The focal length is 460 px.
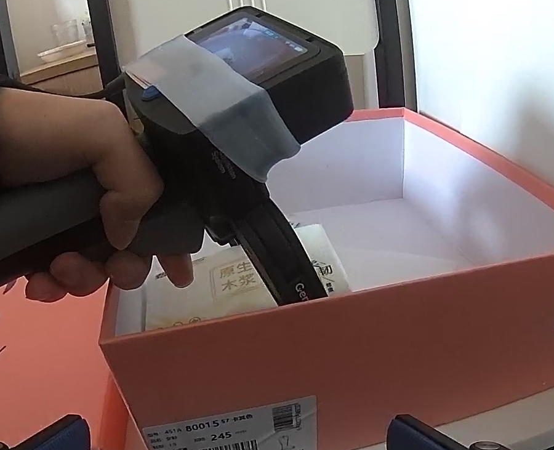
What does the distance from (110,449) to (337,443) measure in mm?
133

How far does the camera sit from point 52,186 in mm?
165

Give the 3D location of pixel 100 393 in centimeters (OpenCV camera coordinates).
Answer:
(-11.1, 10.4, 25.9)

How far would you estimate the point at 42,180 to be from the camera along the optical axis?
16.5 cm

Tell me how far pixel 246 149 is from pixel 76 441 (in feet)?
0.372

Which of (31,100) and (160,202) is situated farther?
(160,202)

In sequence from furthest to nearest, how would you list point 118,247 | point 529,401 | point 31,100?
1. point 529,401
2. point 118,247
3. point 31,100

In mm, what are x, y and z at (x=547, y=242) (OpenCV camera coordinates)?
(197, 4, 293)

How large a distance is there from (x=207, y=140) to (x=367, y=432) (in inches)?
7.13

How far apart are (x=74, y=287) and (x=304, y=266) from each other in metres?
0.102

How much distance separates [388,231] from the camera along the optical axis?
0.475 meters

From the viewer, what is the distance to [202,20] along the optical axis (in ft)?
1.507

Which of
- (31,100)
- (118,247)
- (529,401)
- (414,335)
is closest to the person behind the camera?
(31,100)

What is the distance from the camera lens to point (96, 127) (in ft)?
0.521

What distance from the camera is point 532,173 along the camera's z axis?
317 mm

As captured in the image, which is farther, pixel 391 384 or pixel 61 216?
pixel 391 384

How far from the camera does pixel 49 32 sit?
117.3 centimetres

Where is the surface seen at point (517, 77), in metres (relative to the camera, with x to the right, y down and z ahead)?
(0.187, -0.122, 0.312)

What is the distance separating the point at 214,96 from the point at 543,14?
0.259 meters

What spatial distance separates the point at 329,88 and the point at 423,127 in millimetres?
327

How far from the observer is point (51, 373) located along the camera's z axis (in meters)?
0.277

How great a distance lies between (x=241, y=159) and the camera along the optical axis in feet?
0.553

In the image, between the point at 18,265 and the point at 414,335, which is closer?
the point at 18,265
